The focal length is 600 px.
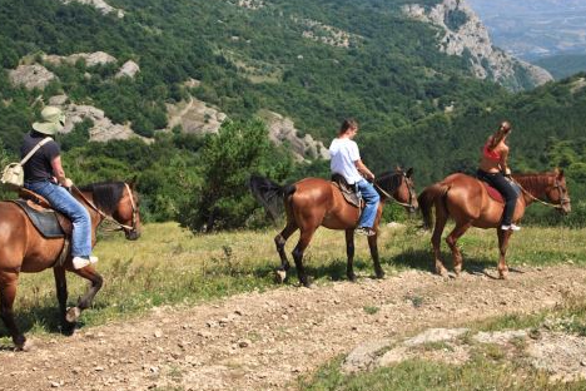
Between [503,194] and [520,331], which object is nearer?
[520,331]

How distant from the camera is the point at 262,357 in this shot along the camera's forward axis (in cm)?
1017

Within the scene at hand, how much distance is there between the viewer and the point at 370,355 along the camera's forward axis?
9.52 meters

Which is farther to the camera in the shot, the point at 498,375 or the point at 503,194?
the point at 503,194

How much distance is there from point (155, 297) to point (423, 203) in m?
7.25

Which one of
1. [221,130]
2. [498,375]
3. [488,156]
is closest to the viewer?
[498,375]

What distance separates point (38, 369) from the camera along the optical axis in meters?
9.25

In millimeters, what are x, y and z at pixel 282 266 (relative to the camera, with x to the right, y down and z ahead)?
(-246, 1619, 13865)

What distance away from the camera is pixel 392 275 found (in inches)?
594

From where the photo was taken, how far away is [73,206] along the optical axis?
10407mm

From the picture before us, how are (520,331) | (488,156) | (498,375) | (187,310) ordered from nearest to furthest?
1. (498,375)
2. (520,331)
3. (187,310)
4. (488,156)

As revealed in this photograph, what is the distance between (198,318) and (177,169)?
3072 centimetres

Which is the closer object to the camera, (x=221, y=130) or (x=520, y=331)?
(x=520, y=331)

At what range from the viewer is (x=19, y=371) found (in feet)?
30.0

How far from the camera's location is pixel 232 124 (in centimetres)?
3346

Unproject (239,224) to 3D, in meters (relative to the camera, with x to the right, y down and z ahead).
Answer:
(-2.97, 1.63, 33.61)

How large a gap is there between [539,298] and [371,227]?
4072 mm

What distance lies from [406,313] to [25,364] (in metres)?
7.28

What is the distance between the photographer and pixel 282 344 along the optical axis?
425 inches

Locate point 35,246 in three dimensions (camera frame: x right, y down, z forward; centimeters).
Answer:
(-425, 84, 992)

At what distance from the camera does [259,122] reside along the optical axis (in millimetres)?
33880

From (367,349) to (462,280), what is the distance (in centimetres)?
597

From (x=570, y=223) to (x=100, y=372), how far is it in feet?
79.3
